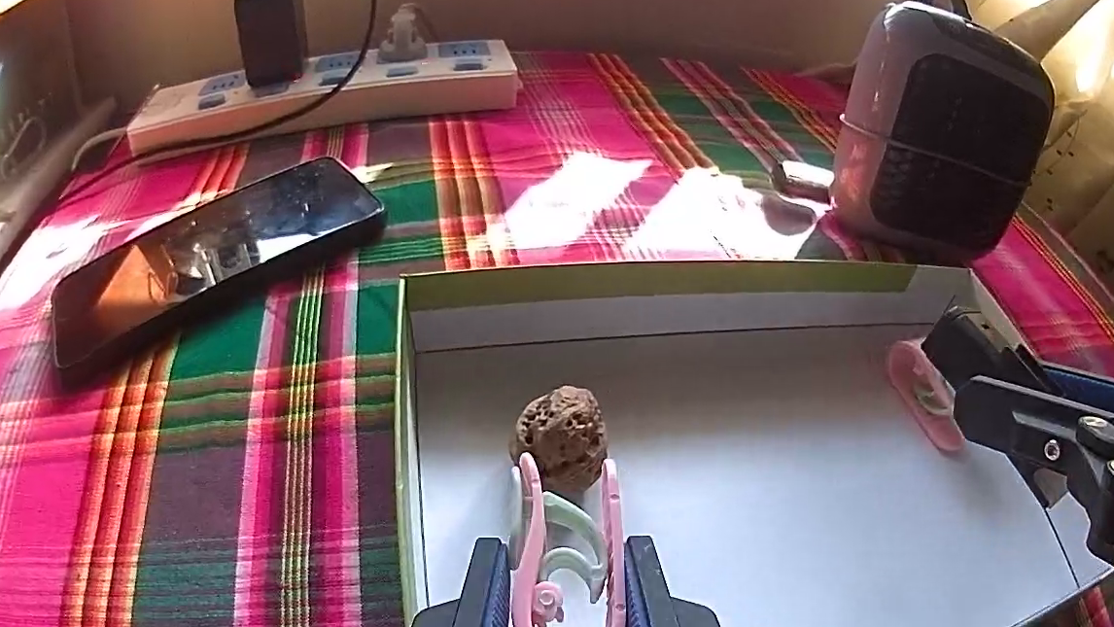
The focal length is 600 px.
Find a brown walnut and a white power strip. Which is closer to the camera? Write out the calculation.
Brown walnut: at (561, 438), depth ≈ 15.7 cm
White power strip: at (432, 94), depth ≈ 31.8 cm
Depths: 15.7 < 31.8
Closer: brown walnut
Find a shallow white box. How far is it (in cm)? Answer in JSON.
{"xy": [774, 482], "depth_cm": 18.4}
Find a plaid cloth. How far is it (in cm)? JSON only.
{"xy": [172, 482], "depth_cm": 16.6}
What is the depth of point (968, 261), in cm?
28.2
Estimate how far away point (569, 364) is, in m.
0.206
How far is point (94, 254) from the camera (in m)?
0.233
